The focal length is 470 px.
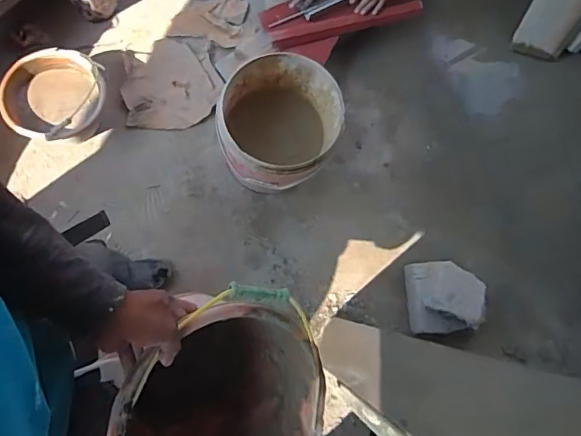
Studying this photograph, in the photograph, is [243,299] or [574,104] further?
[574,104]

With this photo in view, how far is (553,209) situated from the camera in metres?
1.519

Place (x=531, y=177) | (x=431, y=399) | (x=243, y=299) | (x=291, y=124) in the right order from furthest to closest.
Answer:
(x=531, y=177) → (x=291, y=124) → (x=431, y=399) → (x=243, y=299)

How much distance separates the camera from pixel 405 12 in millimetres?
1477

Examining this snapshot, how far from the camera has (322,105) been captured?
1.241m

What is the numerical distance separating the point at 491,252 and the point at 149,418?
1.233 metres

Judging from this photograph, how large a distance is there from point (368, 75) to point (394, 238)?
561 mm

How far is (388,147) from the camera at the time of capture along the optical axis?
1.554m

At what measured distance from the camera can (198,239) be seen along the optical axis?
1.427m

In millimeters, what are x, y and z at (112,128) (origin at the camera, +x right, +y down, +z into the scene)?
(-570, -286, 1419)

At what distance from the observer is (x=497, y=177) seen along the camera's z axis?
1544mm

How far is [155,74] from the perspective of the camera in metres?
1.454

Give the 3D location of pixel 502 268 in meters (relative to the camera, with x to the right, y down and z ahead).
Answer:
(0.654, 0.148, 1.591)

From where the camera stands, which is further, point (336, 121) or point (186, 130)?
point (186, 130)

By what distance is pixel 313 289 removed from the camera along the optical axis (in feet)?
4.764

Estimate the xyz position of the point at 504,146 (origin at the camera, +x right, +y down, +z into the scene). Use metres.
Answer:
(0.671, -0.238, 1.572)

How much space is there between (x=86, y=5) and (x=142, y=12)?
0.602ft

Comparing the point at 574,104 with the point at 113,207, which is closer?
the point at 113,207

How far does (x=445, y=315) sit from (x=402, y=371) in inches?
23.07

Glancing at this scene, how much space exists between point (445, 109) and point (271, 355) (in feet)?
3.860

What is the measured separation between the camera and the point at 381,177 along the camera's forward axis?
1.538 meters

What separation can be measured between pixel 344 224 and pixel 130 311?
1.076m

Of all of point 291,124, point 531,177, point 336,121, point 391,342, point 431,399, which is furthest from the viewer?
point 531,177
